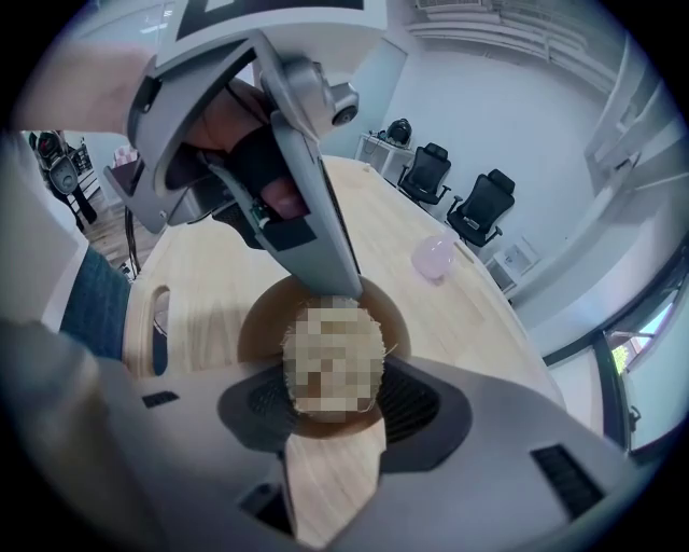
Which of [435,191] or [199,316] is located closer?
[199,316]

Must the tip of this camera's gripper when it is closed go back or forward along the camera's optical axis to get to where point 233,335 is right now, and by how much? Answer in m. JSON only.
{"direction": "forward", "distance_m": 0.046}

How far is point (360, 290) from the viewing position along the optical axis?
100mm

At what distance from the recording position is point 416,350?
19.6 centimetres

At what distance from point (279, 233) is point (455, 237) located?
302 millimetres

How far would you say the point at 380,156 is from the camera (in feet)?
7.187

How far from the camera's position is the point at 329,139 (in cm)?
213.8

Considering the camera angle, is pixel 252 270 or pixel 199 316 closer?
pixel 199 316

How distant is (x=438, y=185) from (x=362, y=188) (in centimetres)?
200.7

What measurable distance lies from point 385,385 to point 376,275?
194 mm

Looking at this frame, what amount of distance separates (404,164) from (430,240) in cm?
247.6

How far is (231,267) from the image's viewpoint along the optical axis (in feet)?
0.670

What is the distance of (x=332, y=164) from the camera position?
1.989 ft

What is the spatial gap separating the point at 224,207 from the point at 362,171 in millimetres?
685

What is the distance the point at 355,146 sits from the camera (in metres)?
2.384

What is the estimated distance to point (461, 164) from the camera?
159.6cm

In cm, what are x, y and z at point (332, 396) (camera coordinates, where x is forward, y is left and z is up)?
(7.1, 0.6, -6.2)

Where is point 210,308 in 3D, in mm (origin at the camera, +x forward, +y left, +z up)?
(161, 162, -43)

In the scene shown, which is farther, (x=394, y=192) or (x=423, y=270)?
(x=394, y=192)

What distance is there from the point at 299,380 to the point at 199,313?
0.555 feet

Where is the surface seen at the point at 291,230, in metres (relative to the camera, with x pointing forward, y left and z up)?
(0.059, 0.020, 0.017)

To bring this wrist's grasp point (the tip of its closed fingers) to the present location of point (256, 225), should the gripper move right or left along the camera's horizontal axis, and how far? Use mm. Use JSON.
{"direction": "left", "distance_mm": 28}

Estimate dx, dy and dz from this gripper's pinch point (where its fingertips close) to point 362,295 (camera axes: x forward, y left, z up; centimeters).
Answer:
(1.0, -2.0, 3.7)

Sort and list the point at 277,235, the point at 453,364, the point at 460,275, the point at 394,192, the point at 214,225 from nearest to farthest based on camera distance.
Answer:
the point at 277,235 < the point at 453,364 < the point at 214,225 < the point at 460,275 < the point at 394,192

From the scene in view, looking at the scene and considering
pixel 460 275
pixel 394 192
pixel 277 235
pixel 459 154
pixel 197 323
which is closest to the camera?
pixel 277 235

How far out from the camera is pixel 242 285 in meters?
0.193

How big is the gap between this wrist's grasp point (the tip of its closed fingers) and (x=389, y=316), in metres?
0.047
